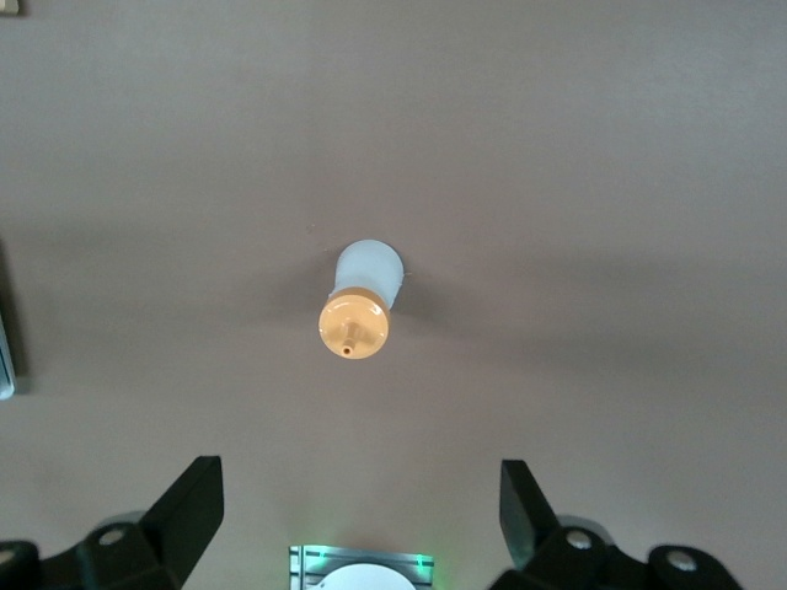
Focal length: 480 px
By how much should the gripper move forward to bring its tips level with the sauce at pixel (x=359, y=309)? (Unit: inches)

7.7 inches.

The sauce at pixel (x=359, y=309) — how much sideways and how much up or down to line up? (Unit: inches)

Left by 0.6 inches and up by 1.1 inches.

